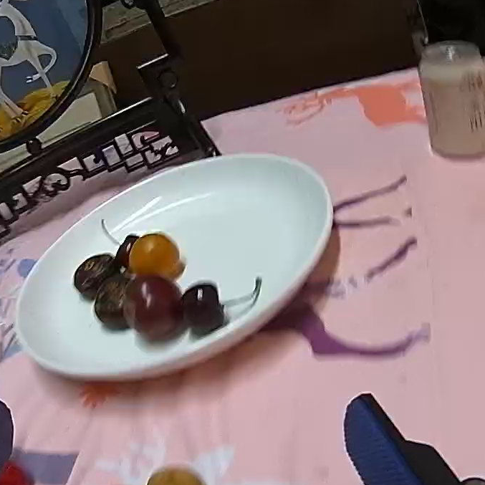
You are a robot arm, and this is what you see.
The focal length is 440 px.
The gripper's maximum opening is 2 cm. Is the dark cherry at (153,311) narrow enough to go between the fingers?
[A] No
[B] Yes
=> A
Compared with the dark cherry, is the white plate at (245,218) further right or left in the photo?
[A] right
[B] left
=> A
Moving the dark cherry toward the white plate at (245,218): up or down, as seen in the picture?
[A] down
[B] up
=> B
